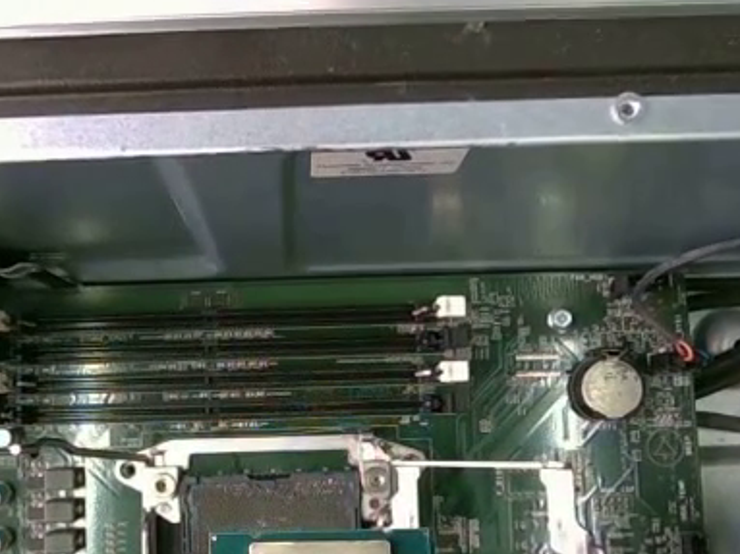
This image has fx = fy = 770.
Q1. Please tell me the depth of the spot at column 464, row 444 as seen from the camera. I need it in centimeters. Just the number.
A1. 25.6

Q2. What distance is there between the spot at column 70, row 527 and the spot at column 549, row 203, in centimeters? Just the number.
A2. 17.7

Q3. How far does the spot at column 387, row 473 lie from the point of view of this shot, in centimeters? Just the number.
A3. 24.4

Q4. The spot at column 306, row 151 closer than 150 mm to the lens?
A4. yes

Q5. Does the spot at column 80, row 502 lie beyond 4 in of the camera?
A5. yes

